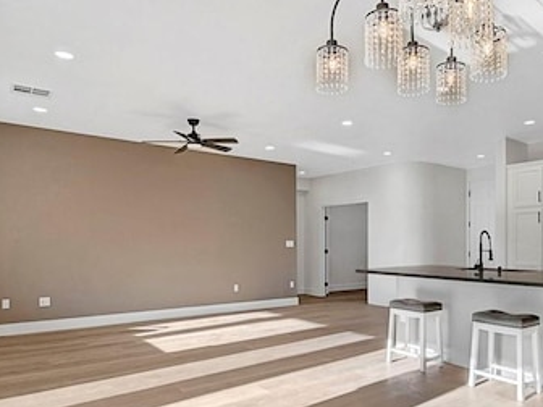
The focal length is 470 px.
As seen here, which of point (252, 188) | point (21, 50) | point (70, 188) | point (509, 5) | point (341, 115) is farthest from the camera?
point (252, 188)

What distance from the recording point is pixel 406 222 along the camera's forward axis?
8467mm

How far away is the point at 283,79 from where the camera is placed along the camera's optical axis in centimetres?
455

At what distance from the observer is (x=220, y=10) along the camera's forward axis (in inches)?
130

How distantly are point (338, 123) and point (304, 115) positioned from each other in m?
0.55

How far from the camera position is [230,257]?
8.30 m

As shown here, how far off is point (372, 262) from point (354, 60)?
5700 mm

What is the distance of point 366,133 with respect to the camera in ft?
21.4

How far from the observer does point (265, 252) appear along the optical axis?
871 cm

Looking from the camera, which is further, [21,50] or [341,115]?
[341,115]

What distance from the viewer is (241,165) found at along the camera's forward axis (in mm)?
8559

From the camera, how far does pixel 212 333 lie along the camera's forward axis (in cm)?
622

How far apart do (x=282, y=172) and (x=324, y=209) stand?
5.97ft

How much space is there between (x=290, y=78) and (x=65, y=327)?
4717mm

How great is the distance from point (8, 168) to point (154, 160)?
1.91 metres

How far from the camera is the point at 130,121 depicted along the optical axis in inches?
252

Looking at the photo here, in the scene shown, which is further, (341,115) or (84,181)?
(84,181)

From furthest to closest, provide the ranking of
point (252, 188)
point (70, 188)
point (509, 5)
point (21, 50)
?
point (252, 188) → point (70, 188) → point (21, 50) → point (509, 5)

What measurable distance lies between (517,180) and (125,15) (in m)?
5.33

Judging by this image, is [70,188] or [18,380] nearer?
[18,380]

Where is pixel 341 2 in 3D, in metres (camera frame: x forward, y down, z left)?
(3.07, -1.27, -0.47)

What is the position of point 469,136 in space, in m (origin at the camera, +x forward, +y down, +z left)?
(6.51, -0.95, -2.83)

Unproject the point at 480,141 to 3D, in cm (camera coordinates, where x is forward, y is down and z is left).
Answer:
(675, -92, -312)
